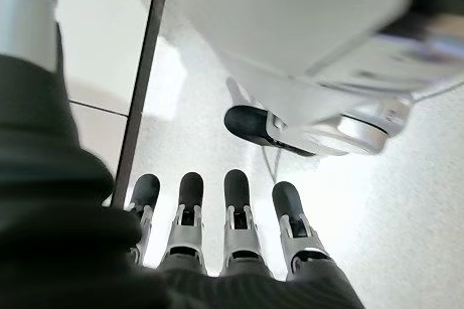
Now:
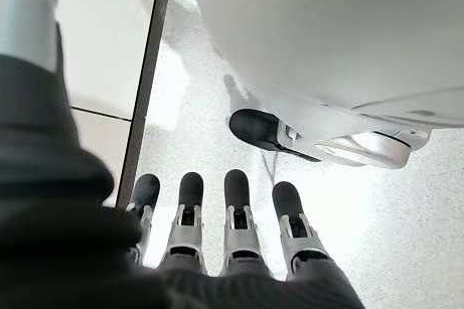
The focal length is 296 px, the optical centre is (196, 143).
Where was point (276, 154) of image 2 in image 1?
[269, 149]
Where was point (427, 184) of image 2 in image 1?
[415, 178]
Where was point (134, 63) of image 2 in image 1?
[132, 57]
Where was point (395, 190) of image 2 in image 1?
[384, 184]
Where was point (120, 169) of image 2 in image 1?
[116, 165]
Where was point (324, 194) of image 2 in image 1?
[316, 188]
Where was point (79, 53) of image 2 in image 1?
[77, 49]
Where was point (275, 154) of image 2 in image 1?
[268, 149]
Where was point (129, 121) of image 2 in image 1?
[126, 116]
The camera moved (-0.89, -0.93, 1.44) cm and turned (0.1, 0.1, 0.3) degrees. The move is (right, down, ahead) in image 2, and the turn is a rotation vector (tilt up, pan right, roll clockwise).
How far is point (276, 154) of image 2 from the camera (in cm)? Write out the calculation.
Match in image 1: (269, 149)
Lens distortion: small
With the camera's turn undone = (269, 149) rotated by (-0.1, -0.1, -0.3) degrees = (268, 149)
Disparity in x = 268 - 276 = -8 px, too small to triangulate
Depth by eye ~ 55.5 cm
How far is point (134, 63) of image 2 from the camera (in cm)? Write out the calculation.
Match in image 1: (132, 57)
Lens distortion: small
With the camera's turn undone = (132, 57) rotated by (-0.1, -0.1, -0.3) degrees = (131, 58)
Disparity in y = 58 - 63 = -5 px, too small to triangulate
Depth by eye ~ 54.2 cm
